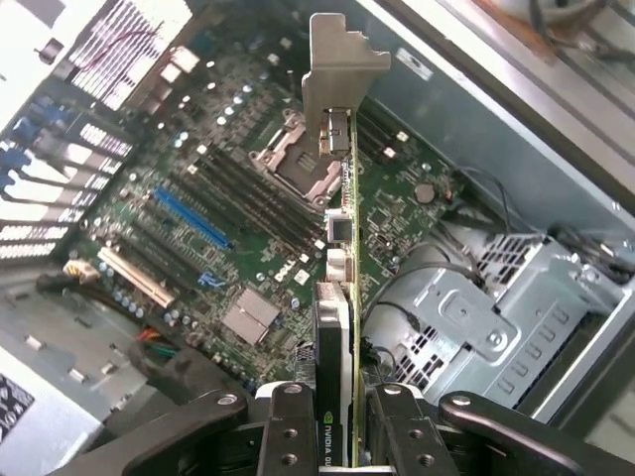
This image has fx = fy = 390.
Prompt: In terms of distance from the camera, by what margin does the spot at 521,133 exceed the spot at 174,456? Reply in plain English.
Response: The range offset of the spot at 521,133 beyond the spot at 174,456 is 174 millimeters.

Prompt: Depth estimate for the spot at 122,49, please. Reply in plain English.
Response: The estimated depth of the spot at 122,49 from the camera is 309 millimeters.

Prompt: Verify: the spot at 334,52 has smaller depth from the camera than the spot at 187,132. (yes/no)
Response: yes

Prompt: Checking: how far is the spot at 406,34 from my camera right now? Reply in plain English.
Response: The camera is separated from the spot at 406,34 by 253 millimeters.

